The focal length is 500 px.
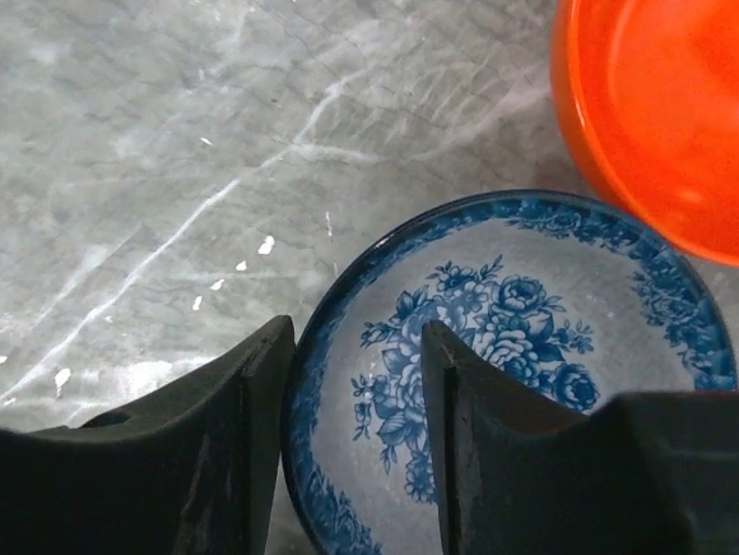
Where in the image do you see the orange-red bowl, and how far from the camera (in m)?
[673,92], 0.153 m

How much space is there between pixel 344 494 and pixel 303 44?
0.140 meters

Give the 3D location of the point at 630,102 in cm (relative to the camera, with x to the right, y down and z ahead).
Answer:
(7.9, -5.3, 14.9)

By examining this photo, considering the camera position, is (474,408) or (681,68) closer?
(474,408)

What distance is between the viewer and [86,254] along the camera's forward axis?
166 mm

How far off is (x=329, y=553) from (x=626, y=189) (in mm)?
117

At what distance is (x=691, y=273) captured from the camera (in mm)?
125

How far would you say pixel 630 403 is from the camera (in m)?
0.035

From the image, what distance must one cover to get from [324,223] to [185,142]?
0.053m

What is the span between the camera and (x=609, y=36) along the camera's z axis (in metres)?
0.142

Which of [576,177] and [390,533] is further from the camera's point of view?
[576,177]

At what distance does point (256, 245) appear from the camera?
6.71 inches

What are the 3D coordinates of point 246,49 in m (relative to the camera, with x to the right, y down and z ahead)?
(-0.040, -0.075, 0.162)

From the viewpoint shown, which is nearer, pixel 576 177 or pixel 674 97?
pixel 674 97

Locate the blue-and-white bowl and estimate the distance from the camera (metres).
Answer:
(533, 309), 0.164 metres

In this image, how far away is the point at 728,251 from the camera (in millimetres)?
126

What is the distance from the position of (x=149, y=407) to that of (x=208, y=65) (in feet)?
0.413

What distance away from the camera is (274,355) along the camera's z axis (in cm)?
11.0

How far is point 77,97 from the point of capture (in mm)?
160
